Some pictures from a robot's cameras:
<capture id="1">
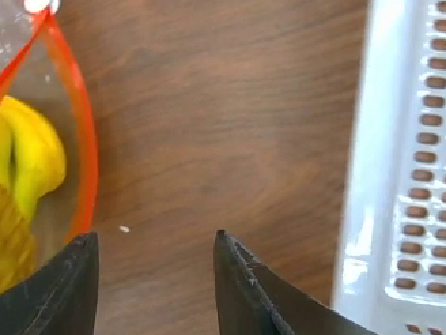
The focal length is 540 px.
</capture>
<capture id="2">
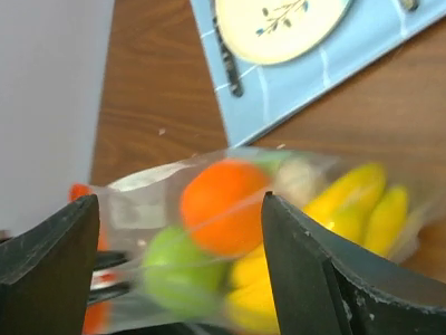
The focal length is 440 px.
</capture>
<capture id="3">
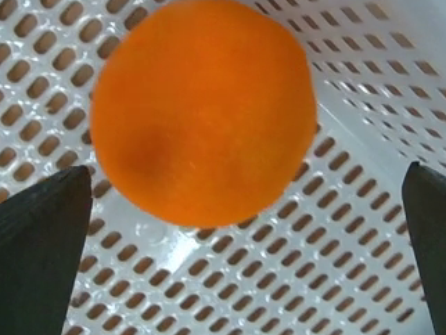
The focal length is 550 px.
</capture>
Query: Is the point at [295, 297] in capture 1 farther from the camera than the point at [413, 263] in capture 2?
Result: No.
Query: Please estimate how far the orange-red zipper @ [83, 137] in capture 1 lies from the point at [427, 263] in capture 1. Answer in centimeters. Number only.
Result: 19.4
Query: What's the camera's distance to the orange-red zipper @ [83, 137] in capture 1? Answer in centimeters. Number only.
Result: 29.3
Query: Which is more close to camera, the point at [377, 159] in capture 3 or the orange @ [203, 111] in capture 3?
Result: orange @ [203, 111] in capture 3
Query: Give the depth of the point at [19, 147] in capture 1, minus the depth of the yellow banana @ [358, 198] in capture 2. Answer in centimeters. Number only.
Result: -8.7
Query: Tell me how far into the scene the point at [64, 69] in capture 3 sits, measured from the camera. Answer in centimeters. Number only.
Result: 21.7
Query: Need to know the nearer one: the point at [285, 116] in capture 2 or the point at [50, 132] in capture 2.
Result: point at [285, 116] in capture 2
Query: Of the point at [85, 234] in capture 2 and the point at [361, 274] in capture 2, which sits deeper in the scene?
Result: point at [85, 234] in capture 2
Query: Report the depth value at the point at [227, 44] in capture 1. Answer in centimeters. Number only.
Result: 29.5
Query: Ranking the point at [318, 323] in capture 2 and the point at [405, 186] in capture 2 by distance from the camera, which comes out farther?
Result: point at [405, 186] in capture 2
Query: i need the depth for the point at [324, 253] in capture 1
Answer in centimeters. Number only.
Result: 29.6
